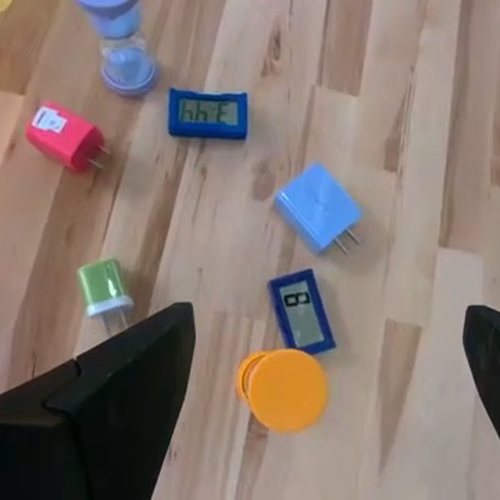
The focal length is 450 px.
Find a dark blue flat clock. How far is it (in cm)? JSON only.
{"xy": [302, 313], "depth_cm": 33.9}
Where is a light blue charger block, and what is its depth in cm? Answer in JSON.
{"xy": [320, 209], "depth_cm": 34.3}
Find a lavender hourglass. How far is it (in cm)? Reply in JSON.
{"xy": [121, 43], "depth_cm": 31.2}
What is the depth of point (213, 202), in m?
0.36
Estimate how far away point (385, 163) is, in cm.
39.0
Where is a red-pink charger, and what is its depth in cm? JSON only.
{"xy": [64, 138], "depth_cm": 31.5}
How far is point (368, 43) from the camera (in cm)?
41.3
